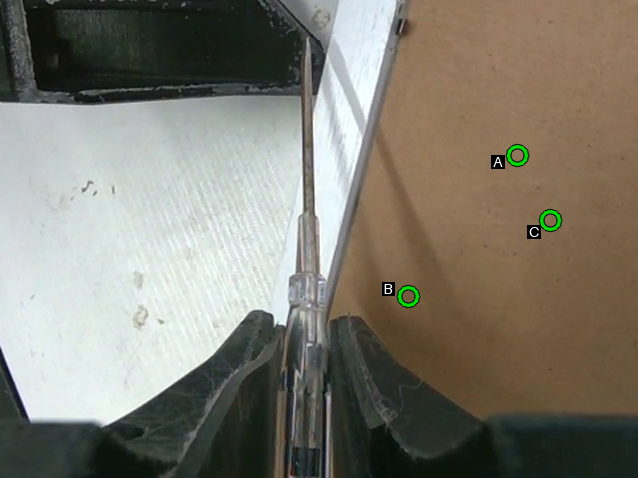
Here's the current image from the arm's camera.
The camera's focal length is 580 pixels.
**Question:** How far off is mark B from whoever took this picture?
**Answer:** The depth is 170 millimetres.

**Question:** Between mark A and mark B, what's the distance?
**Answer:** About 50 millimetres.

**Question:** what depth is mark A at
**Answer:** About 150 millimetres.

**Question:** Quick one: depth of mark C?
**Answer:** 148 millimetres or so.

